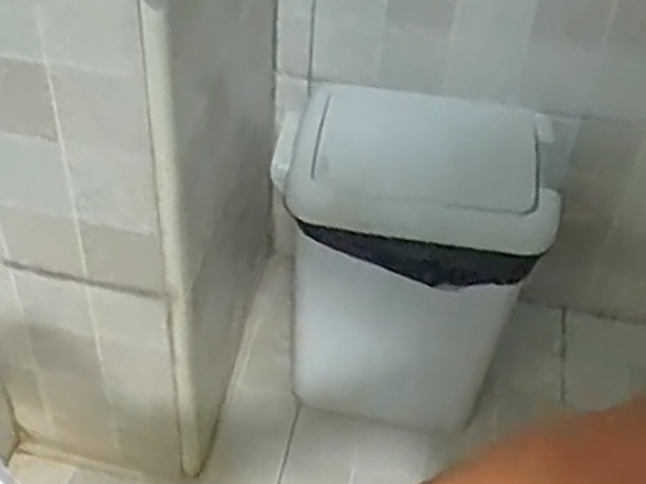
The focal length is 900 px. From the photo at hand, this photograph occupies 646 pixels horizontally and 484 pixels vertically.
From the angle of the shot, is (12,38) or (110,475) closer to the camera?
(12,38)

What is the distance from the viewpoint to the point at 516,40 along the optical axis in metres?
1.040

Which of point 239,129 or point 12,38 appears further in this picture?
point 239,129

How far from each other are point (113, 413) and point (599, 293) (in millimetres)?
717

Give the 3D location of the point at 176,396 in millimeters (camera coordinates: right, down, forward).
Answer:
(-144, 151, 876)

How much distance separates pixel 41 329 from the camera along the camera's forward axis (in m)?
0.862

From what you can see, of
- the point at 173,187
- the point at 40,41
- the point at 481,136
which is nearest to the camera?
the point at 40,41

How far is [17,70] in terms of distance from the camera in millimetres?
650

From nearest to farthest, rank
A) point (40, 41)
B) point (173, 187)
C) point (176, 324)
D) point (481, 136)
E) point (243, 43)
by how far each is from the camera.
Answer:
point (40, 41), point (173, 187), point (176, 324), point (481, 136), point (243, 43)

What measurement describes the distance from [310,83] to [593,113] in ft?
1.067

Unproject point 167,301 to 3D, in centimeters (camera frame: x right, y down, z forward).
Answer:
(-13.7, 5.2, 78.3)

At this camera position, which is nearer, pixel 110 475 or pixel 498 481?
pixel 498 481

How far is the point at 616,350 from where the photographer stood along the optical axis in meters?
1.235

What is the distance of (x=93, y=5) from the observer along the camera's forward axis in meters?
0.598

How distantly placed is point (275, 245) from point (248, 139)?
0.176 m

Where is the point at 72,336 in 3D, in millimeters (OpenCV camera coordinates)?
(-243, 92, 860)

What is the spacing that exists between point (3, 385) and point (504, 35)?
0.662 m

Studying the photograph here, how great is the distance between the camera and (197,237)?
0.796 m

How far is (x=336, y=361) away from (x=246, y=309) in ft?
0.427

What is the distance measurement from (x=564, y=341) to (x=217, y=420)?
0.496m

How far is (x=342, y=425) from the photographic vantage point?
1.039m

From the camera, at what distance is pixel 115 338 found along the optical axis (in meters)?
0.844

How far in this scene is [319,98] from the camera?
0.897 m
